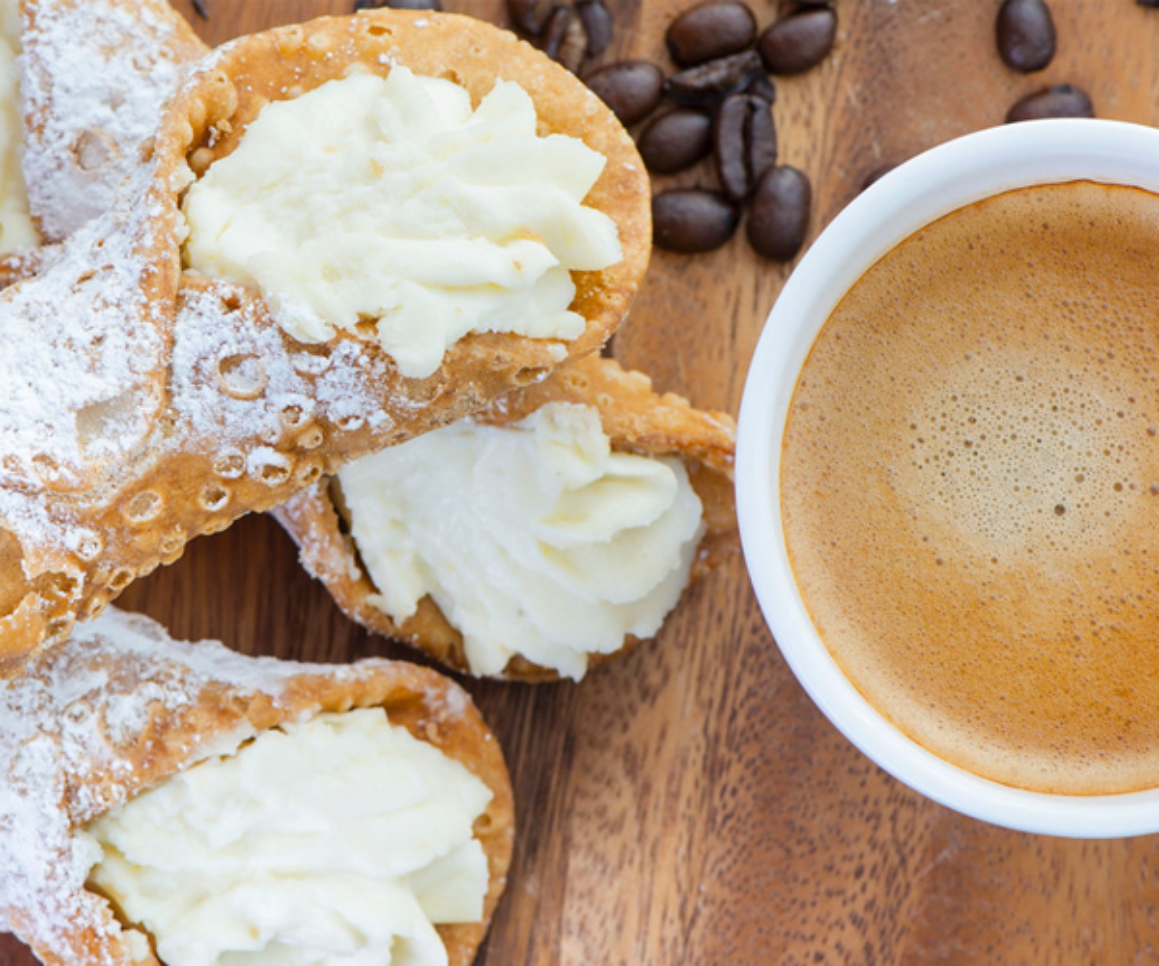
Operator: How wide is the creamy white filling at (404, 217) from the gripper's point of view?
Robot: 1.1 in
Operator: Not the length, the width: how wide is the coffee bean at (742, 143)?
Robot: 0.3 in
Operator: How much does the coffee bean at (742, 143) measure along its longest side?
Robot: 0.5 in
